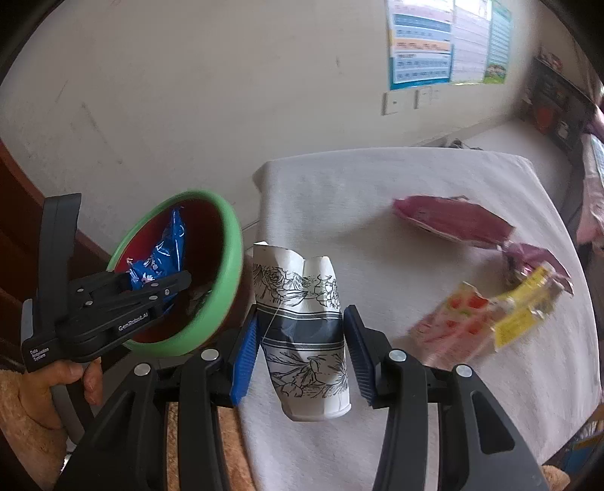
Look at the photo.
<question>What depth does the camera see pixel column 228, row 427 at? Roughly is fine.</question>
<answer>Pixel column 228, row 427 sits about 18 centimetres away.</answer>
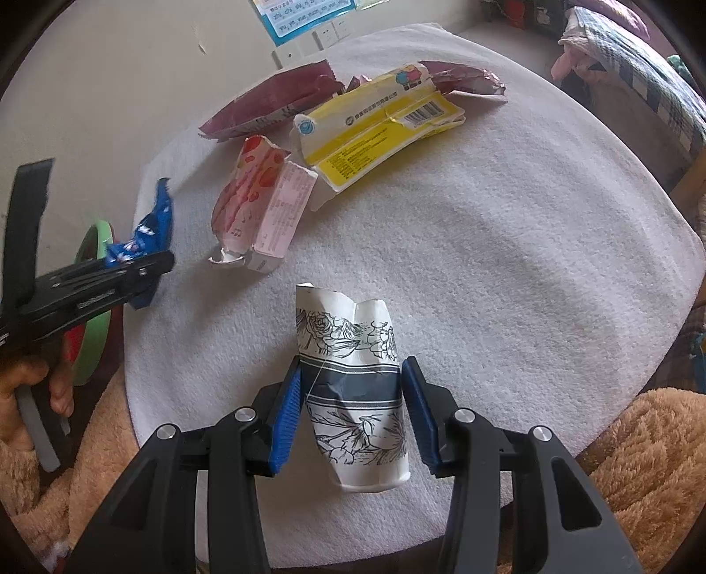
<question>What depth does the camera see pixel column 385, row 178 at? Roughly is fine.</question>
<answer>Pixel column 385, row 178 sits about 17 centimetres away.</answer>
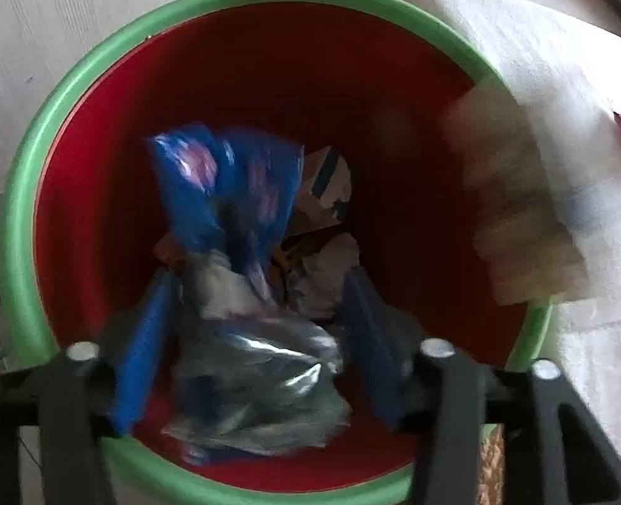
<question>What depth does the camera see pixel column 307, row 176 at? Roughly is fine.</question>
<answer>Pixel column 307, row 176 sits about 28 centimetres away.</answer>
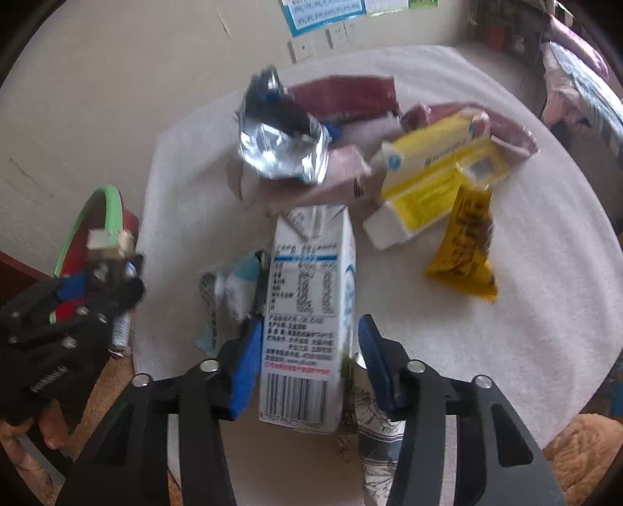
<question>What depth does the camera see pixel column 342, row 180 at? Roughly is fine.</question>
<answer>Pixel column 342, row 180 sits about 12 centimetres away.</answer>
